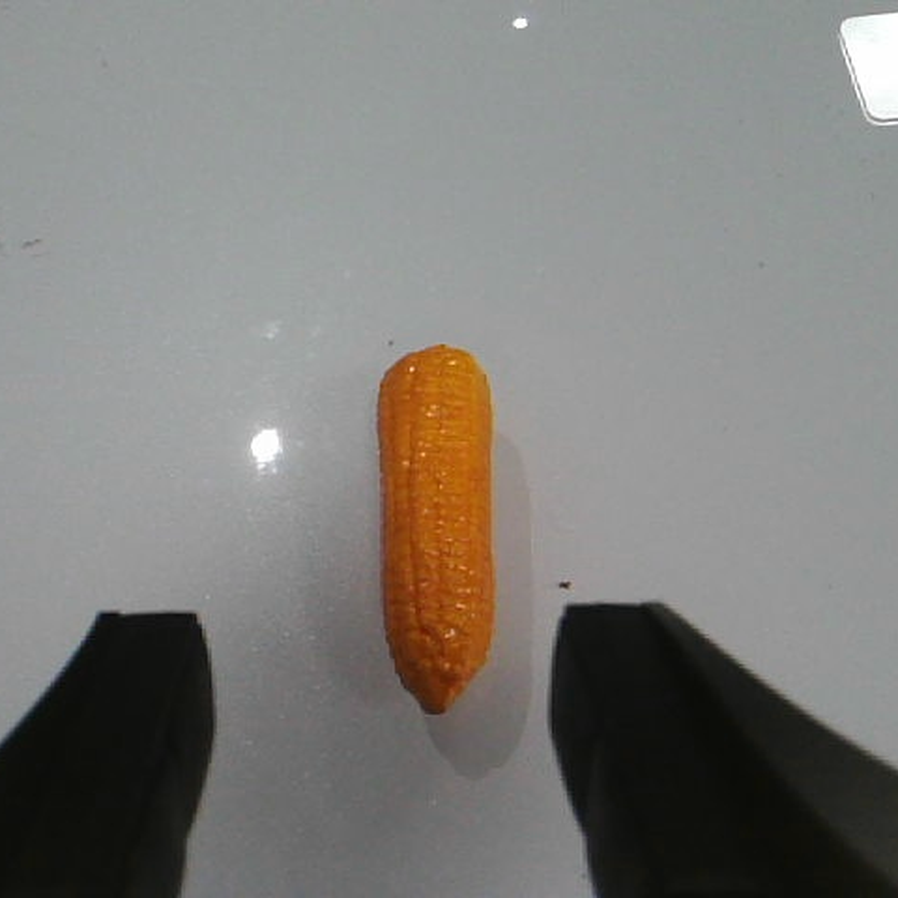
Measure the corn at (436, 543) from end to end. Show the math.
True span ≈ 13.4 cm
Edges: (434, 347), (438, 711)
Span in the image = √((438 - 434)² + (711 - 347)²) = 364 px
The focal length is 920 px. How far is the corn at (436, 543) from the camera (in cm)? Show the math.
Depth = focal length × true span / span in the image = 920 × 13.4 / 364 = 33.9 cm
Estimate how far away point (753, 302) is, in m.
0.392
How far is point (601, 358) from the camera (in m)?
0.390
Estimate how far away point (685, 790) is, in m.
0.082
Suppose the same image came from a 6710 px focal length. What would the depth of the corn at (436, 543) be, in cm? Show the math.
Depth = focal length × true span / span in the image = 6710 × 13.4 / 364 = 247.0 cm
